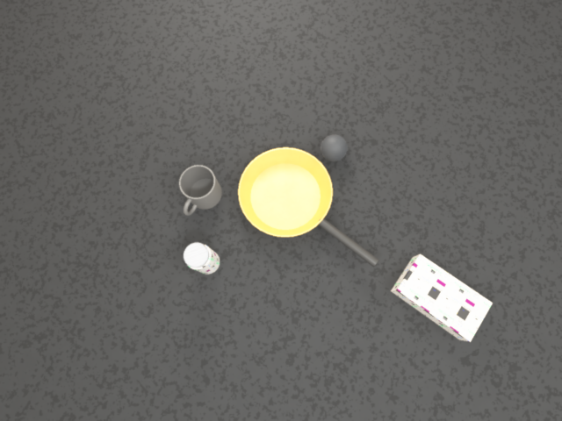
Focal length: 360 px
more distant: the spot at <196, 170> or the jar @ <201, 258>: the spot at <196, 170>
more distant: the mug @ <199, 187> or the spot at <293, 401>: the mug @ <199, 187>
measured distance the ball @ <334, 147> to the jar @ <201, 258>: 43.0 cm
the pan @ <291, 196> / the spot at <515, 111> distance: 68.1 cm
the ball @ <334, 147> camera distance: 91.3 cm
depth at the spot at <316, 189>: 95.1 cm
